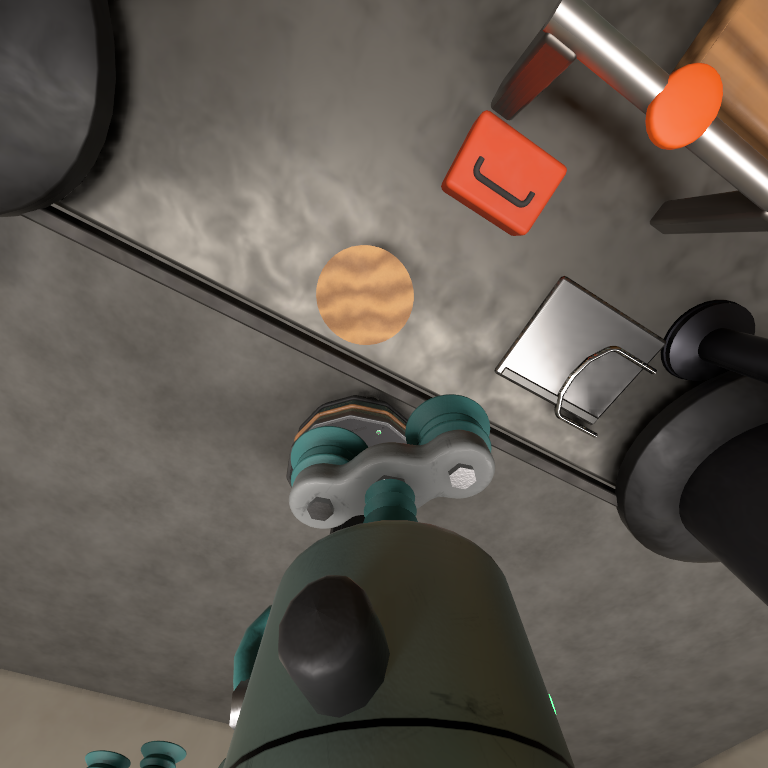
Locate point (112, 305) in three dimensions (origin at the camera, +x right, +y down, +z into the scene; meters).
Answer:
(-1.091, -0.315, 1.324)

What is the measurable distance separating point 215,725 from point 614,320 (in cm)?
384.2

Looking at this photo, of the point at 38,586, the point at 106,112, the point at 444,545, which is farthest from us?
the point at 38,586

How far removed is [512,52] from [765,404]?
62.5 centimetres

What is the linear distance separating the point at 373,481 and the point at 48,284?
1.816 meters

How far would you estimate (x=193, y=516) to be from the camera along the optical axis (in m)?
1.765

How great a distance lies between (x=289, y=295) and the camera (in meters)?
0.514

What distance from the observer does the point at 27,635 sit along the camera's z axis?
2.159 m

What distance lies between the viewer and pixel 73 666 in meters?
2.299

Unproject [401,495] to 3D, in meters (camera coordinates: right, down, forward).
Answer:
(0.005, 0.033, 0.097)

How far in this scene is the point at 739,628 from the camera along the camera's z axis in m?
2.176

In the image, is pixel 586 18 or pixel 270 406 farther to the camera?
pixel 270 406

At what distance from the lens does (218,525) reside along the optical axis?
5.877 feet

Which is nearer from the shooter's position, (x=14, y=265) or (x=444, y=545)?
(x=444, y=545)

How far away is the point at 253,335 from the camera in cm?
137.7

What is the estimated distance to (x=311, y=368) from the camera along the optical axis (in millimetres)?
1436

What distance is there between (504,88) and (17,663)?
399.0 cm

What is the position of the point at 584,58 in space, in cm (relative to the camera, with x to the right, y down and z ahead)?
(17.1, -27.7, 28.1)

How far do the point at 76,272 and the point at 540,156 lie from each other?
1.639 meters

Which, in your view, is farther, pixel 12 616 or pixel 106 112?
pixel 12 616

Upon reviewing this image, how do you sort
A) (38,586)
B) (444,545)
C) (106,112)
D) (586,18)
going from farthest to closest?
(38,586) > (106,112) > (586,18) > (444,545)

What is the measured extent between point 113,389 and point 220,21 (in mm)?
1548

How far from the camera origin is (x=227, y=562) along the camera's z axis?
6.246 ft
